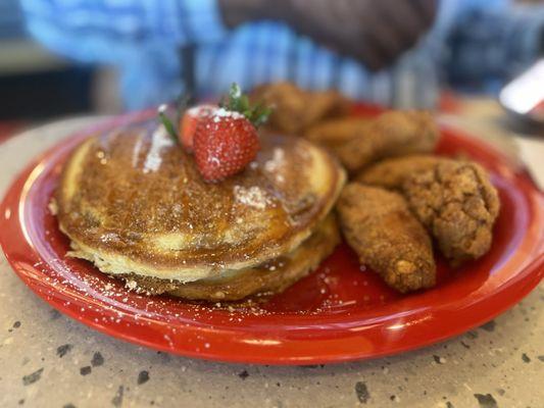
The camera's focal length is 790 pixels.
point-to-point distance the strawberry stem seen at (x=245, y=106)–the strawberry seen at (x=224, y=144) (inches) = 1.2
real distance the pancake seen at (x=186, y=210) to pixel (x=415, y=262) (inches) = 4.4
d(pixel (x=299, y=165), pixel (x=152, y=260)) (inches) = 4.0
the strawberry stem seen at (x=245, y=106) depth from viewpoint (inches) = 15.5
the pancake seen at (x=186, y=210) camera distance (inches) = 14.4
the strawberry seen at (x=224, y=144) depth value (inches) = 14.7
